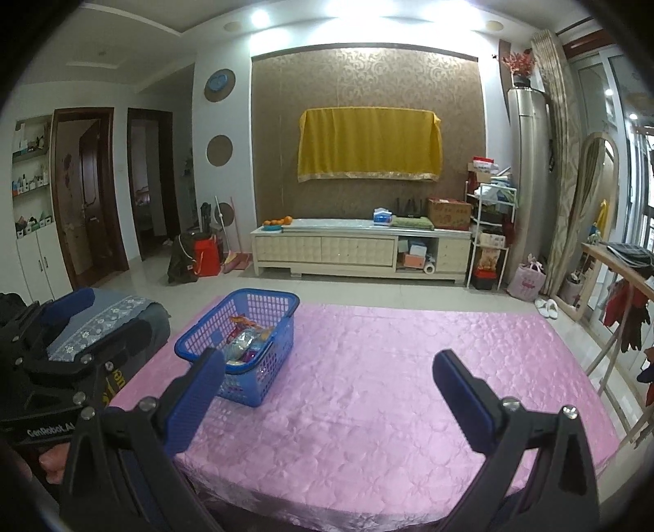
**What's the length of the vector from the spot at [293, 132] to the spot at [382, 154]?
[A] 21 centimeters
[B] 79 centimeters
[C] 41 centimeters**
B

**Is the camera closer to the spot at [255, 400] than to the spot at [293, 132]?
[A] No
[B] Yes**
B

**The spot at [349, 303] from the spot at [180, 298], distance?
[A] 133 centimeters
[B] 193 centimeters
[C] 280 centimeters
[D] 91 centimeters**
A

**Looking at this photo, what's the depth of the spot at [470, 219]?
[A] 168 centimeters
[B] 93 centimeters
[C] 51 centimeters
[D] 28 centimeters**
A

